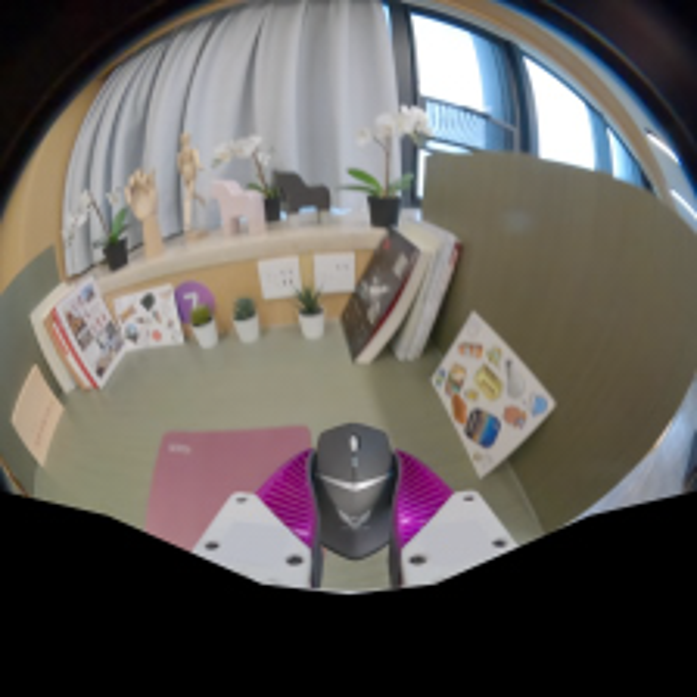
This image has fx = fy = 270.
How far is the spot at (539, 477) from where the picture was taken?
10.0 in
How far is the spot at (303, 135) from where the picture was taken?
27.2 in
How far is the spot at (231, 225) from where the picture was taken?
22.4 in
